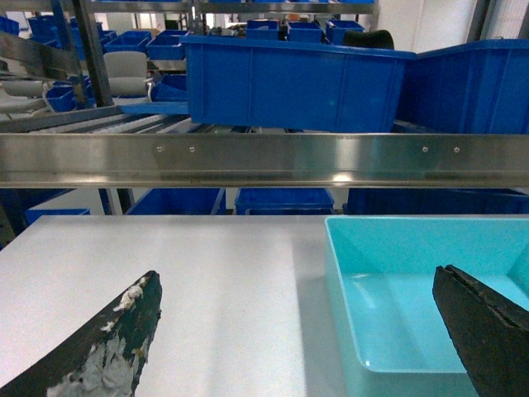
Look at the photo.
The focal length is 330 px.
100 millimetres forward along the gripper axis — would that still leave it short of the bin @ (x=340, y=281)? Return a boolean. True
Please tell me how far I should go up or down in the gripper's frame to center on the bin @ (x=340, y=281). Shift 18.0 centimetres down.
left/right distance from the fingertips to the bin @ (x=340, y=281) Approximately 6.6 centimetres right.
